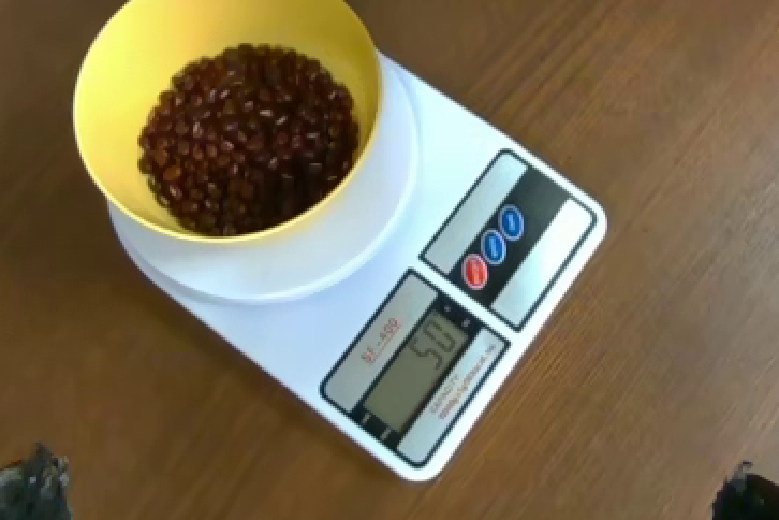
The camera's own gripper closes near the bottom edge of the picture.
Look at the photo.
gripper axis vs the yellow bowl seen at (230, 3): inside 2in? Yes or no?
no
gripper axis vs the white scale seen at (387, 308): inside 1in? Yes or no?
no
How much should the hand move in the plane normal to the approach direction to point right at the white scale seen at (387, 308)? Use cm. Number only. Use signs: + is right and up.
[-0.6, -8.3]
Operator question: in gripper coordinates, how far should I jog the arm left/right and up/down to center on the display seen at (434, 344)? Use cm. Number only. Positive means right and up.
[1.5, -9.6]
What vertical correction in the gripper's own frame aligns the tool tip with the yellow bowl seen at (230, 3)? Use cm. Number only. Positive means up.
3.9
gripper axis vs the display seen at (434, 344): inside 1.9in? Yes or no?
no
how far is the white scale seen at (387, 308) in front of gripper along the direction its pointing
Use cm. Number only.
19.6
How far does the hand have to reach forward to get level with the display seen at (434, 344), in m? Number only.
0.188
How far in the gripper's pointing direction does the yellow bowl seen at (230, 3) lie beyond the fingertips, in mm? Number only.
245
